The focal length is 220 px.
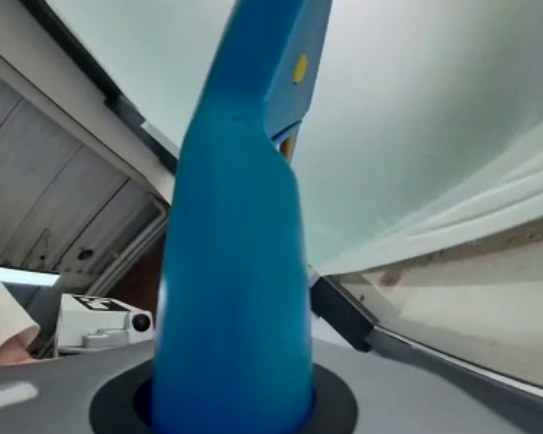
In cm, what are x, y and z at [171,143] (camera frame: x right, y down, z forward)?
(-54.1, -40.9, 109.0)

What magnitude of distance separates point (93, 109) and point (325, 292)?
1920 millimetres

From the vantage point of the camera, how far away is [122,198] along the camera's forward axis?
234.5cm

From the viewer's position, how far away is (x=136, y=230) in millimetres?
2911

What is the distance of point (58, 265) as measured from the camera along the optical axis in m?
2.028

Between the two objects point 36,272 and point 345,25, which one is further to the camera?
point 36,272

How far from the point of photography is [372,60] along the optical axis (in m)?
0.127

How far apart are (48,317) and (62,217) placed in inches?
86.52

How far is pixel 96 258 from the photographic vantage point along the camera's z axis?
102.03 inches

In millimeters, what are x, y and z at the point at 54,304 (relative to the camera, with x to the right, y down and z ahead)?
(-3286, 1398, 2251)

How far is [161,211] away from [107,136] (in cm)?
158.1

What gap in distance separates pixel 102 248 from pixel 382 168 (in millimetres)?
3510

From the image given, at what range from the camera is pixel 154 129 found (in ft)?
3.663

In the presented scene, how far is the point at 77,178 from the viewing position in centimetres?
165.6

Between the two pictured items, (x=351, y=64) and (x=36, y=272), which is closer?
(x=351, y=64)

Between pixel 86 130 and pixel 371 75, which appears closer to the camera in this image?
pixel 371 75

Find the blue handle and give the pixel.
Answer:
[238, 287]

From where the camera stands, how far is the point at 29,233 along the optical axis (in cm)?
144.7
